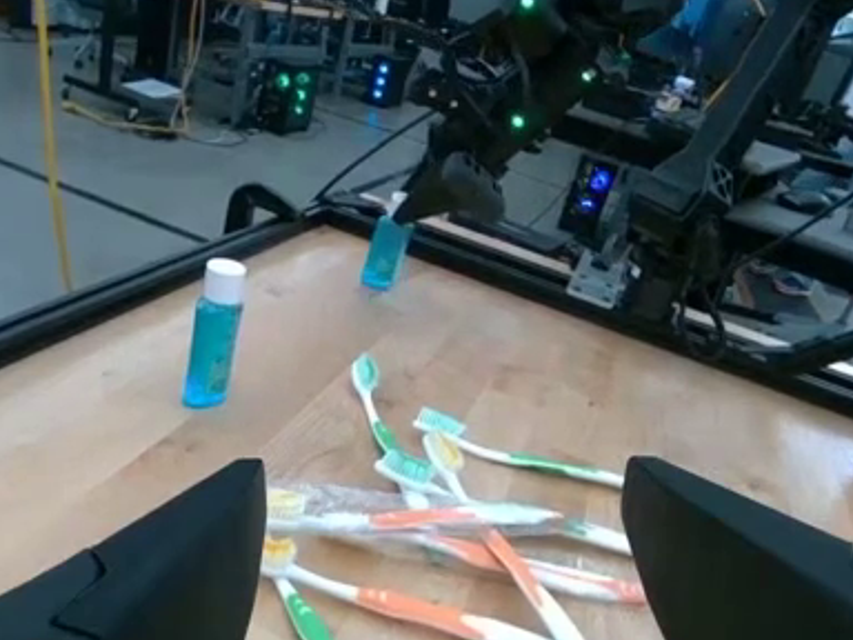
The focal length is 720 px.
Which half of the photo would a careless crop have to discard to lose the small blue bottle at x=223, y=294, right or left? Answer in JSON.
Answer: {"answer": "left"}
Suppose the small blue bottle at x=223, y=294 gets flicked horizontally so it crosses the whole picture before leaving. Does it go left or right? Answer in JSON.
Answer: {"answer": "right"}
